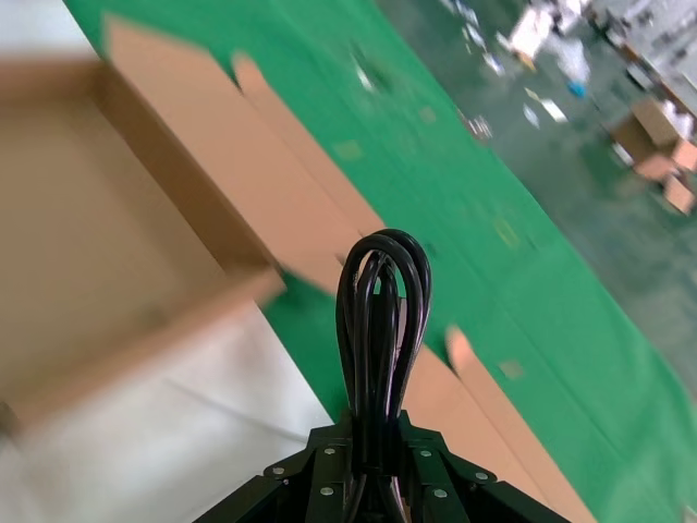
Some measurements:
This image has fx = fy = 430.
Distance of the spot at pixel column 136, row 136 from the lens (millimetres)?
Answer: 364 mm.
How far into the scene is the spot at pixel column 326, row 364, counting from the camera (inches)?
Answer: 14.4 in.
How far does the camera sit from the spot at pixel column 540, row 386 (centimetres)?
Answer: 50.3 cm.
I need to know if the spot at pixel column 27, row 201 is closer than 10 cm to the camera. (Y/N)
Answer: N.
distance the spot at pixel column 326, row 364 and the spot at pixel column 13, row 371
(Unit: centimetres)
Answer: 21.5 cm.
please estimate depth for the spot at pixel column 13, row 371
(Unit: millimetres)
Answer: 246 mm.
